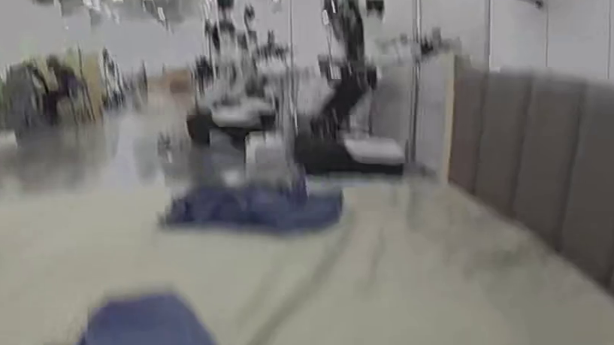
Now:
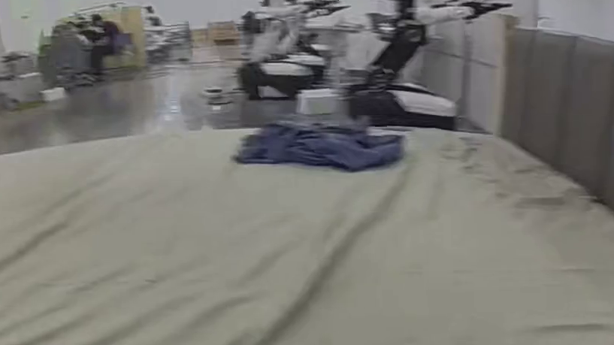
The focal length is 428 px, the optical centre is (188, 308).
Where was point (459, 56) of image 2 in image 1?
[408, 100]
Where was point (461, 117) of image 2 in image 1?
[410, 163]
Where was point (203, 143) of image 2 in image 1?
[130, 205]
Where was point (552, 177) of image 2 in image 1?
[505, 227]
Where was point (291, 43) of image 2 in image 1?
[242, 89]
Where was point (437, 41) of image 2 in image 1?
[386, 85]
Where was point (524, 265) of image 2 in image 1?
[474, 341]
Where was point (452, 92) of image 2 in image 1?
[400, 136]
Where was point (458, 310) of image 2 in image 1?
out of view
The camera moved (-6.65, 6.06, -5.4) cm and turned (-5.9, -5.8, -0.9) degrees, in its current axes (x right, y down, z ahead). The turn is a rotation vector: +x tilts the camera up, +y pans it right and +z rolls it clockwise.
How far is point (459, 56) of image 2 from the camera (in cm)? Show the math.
Match in image 1: (408, 100)
Lens distortion: too large to triangulate
Depth: about 268.7 cm
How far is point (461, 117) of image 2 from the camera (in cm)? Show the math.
Match in image 1: (410, 163)
Lens distortion: too large to triangulate
Depth: about 289.2 cm
